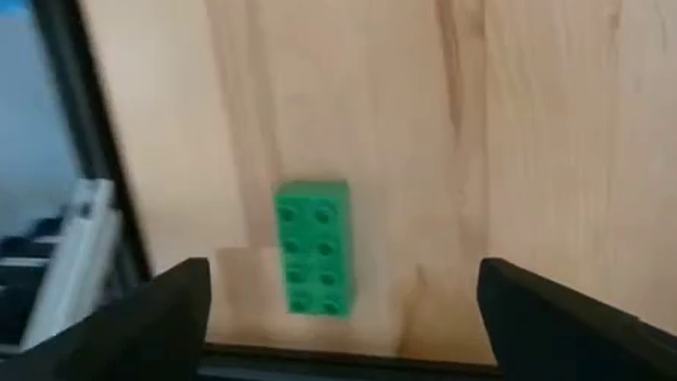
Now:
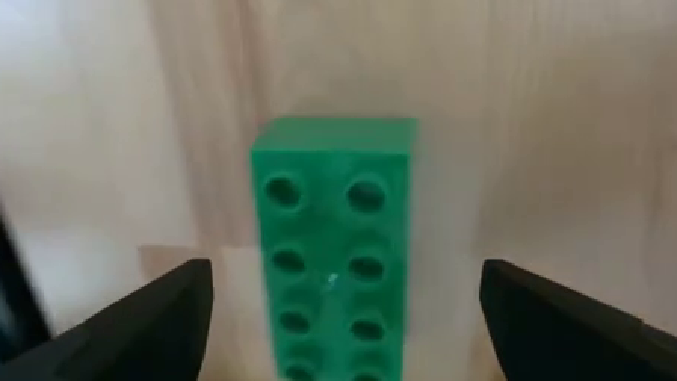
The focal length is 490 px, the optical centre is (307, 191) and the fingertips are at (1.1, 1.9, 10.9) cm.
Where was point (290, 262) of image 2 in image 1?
[291, 247]
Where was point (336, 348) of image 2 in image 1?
[315, 290]
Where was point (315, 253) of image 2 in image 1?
[302, 244]
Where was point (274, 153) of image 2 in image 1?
[286, 198]
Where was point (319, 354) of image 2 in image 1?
[307, 295]
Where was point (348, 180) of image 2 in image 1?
[315, 210]
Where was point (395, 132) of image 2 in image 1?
[339, 189]
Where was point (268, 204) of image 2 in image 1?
[281, 222]
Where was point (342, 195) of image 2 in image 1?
[313, 216]
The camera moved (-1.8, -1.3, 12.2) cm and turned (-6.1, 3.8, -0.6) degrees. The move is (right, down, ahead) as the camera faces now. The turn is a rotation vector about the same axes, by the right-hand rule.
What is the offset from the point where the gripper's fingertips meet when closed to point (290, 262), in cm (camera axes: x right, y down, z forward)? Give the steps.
Match in image 1: (291, 247)
Lens distortion: small
Without the rotation = (291, 247) rotated by (6.1, -3.8, 0.6) degrees = (258, 194)
Disparity in y = 194 - 262 = -68 px
Pixels from centre = 194 - 191 = 3 px
Depth = (focal length * move down - pixels from centre * move ahead) / disparity = (490 * (-1.3) - 3 * 12.2) / (-68) = (-637 - 36.6) / (-68) = -673.6 / (-68) = 9.9 cm
Right of the camera = (x - centre x) * depth / focal length = (290 - 307) * 9.9 / 490 = -0.3 cm
Down from the camera = (y - centre y) * depth / focal length = (262 - 191) * 9.9 / 490 = 1.4 cm
From the fingertips = (right, down, depth) - fingertips = (-0.3, 1.4, 9.9) - (1.1, 1.9, 10.9) = (-1.4, -0.5, -1.0) cm
Is that point where the fingertips would close? yes
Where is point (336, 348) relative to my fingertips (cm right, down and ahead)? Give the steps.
Match in image 1: (315, 290)
Lens distortion: small
Without the rotation = (315, 290) rotated by (6.1, -3.8, 0.6) degrees = (282, 237)
Disparity in y = 237 - 348 = -111 px
Pixels from centre = 237 - 191 = 46 px
Depth = (focal length * move down - pixels from centre * move ahead) / disparity = (490 * (-1.3) - 46 * 12.2) / (-111) = (-637 - 561.2) / (-111) = -1198.2 / (-111) = 10.8 cm
Right of the camera = (x - centre x) * depth / focal length = (336 - 307) * 10.8 / 490 = 0.6 cm
Down from the camera = (y - centre y) * depth / focal length = (348 - 191) * 10.8 / 490 = 3.5 cm
From the fingertips = (right, down, depth) - fingertips = (0.6, 3.5, 10.8) - (1.1, 1.9, 10.9) = (-0.5, 1.6, -0.1) cm
Is that point where the fingertips would close? maybe
